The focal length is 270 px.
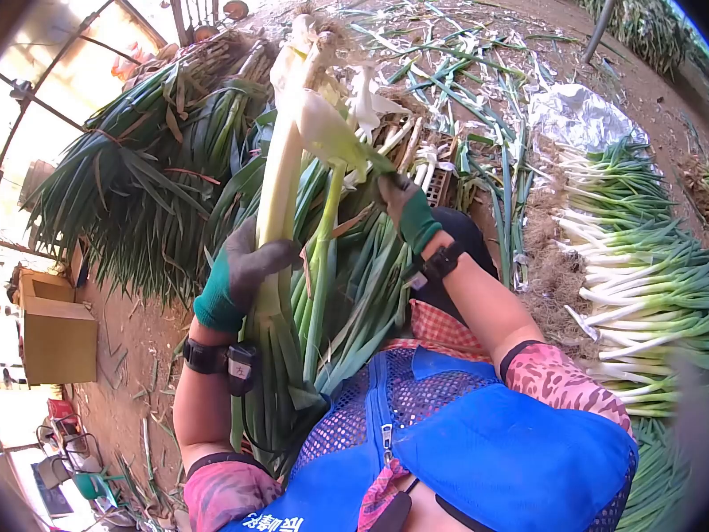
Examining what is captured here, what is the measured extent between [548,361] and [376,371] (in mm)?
219

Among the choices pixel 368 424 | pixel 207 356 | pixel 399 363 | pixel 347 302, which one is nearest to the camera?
pixel 368 424

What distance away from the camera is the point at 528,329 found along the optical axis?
1.009 ft

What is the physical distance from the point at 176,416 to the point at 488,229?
3.217 ft

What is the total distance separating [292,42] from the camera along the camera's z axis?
25.2 centimetres

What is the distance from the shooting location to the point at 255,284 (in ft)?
0.864

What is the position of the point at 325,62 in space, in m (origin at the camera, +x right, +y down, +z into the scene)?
(-0.034, -0.233, 0.246)

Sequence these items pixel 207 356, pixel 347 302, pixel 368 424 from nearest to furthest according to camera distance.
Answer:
pixel 368 424 → pixel 207 356 → pixel 347 302

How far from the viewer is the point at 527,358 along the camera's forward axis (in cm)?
24.7

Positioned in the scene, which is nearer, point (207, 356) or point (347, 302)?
point (207, 356)

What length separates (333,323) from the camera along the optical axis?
0.498m

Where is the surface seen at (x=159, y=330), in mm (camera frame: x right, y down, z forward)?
(-1014, 329, 1121)

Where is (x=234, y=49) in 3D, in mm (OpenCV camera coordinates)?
(-455, -822, 713)

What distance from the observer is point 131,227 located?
1.975ft

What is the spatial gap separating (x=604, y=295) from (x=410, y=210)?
2.042ft

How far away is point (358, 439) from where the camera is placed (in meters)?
0.224

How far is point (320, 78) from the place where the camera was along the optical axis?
25.1 cm

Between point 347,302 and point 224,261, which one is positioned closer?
point 224,261

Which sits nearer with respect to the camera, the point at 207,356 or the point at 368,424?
the point at 368,424

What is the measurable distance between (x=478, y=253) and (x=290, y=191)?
40.9cm

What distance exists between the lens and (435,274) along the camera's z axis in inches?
15.58

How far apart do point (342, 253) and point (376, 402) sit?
39.1 centimetres

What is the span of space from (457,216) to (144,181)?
0.778 m
